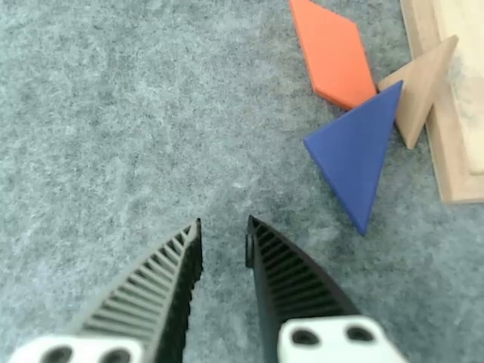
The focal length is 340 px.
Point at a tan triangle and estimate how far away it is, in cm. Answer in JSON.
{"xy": [420, 87], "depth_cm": 14.6}
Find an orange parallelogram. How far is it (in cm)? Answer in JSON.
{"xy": [332, 51], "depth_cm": 15.6}
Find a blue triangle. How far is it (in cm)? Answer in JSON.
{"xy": [358, 153], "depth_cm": 14.3}
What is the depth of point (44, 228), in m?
0.155
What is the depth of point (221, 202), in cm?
15.4
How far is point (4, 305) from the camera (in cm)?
14.8
